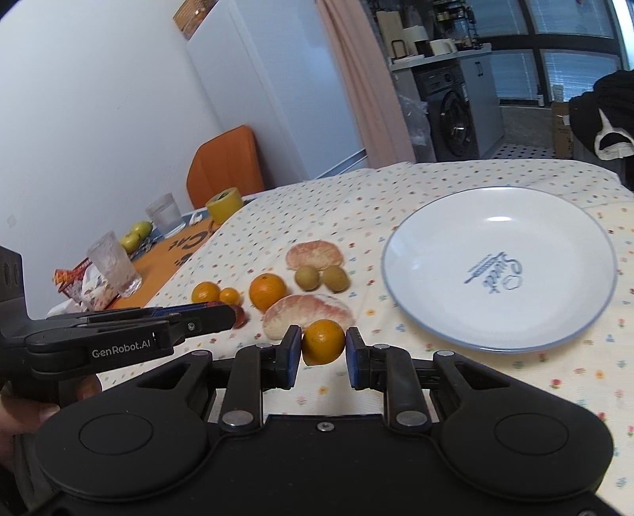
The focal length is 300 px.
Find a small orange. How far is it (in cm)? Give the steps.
Location: (267, 289)
Edge pixels: (251, 301), (281, 278)
Apparent span = √((281 − 251)² + (301 − 278)²) = 38 px
Actual span ≈ 4.0 cm
Distance from the camera = focal length × actual span ÷ apparent span = 300 × 4.0 ÷ 38 = 31.6 cm
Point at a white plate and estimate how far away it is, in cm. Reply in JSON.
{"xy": [503, 269], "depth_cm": 23.0}
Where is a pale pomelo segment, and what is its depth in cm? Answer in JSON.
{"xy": [298, 309], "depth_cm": 27.1}
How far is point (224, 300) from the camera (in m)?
0.329
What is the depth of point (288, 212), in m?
0.516
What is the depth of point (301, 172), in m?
1.088
